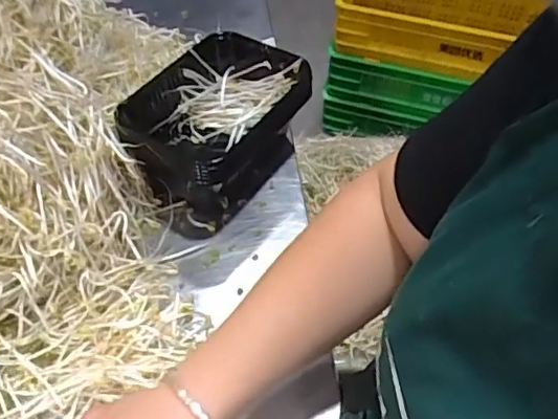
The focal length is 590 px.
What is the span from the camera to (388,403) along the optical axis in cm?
26.3

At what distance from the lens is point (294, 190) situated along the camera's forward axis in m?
0.60

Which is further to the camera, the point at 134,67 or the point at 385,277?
the point at 134,67

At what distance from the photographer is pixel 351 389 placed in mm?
433

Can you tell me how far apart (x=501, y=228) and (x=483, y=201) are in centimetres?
2.6

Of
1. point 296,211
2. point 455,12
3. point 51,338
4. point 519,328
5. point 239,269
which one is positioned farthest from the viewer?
point 455,12

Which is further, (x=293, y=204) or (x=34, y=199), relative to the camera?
(x=293, y=204)

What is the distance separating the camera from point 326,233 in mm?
395

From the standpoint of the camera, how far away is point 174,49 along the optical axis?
2.293 feet

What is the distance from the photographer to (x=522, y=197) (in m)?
0.24

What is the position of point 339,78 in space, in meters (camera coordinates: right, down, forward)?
(0.154, -0.334, 1.521)

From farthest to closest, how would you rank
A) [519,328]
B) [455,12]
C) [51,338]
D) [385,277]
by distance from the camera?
[455,12] → [51,338] → [385,277] → [519,328]

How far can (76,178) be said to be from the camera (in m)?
0.50

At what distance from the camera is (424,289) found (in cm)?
26.4

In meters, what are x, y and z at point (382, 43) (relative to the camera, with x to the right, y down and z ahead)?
(0.233, -0.375, 1.358)

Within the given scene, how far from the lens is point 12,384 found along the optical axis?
0.43 m

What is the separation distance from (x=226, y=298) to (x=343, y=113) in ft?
3.72

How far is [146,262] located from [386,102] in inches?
46.73

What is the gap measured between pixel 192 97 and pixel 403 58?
91.7 centimetres

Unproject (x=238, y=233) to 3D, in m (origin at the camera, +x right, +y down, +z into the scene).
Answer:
(-0.038, 0.022, 0.552)

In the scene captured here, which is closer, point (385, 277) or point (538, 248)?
point (538, 248)

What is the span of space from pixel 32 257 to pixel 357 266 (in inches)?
10.14

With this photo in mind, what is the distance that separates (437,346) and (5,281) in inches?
13.96
